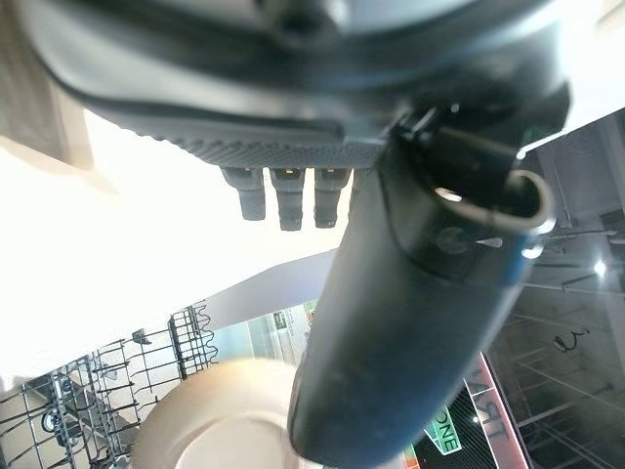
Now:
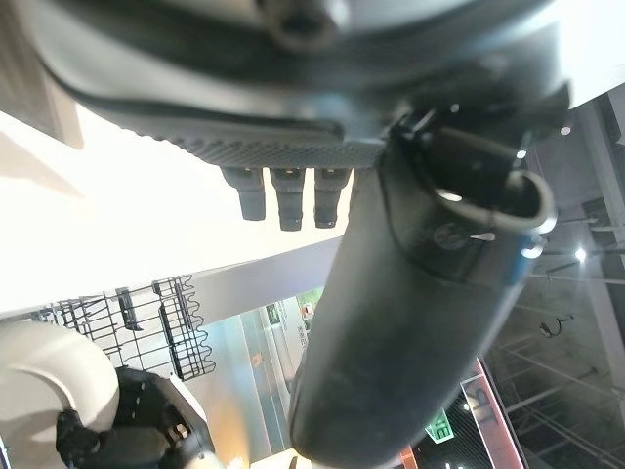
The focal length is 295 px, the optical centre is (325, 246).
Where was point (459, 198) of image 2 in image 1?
on the gripper
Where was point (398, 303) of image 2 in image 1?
on the gripper
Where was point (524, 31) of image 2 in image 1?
on the gripper
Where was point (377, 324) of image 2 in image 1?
on the gripper
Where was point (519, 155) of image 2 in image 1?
on the gripper
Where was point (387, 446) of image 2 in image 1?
on the gripper
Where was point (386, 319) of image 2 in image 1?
on the gripper
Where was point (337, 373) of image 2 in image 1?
on the gripper
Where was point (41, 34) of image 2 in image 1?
on the gripper
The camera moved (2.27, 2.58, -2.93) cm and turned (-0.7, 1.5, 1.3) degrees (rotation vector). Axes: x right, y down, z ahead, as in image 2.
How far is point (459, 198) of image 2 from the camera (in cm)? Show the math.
In image 1: it moves with the camera, so can't triangulate
Depth by eye ≈ 5.3 cm
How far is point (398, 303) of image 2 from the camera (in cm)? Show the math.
In image 1: it moves with the camera, so can't triangulate
Depth by eye ≈ 6.2 cm
